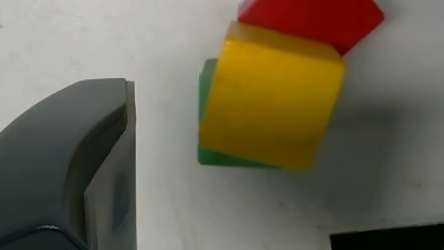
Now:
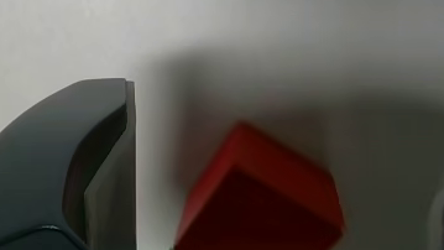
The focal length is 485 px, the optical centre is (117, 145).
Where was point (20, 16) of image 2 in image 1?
out of view
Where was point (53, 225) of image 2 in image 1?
on the gripper
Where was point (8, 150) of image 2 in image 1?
on the gripper
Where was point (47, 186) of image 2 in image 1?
on the gripper
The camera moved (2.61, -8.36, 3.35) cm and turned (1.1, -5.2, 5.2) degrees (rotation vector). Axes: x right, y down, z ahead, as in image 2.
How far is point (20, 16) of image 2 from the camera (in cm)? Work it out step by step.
Match in image 1: out of view, so can't triangulate
Estimated depth ~ 18.3 cm
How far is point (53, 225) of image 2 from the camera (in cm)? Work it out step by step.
Match in image 1: it moves with the camera, so can't triangulate
Estimated depth ~ 7.7 cm
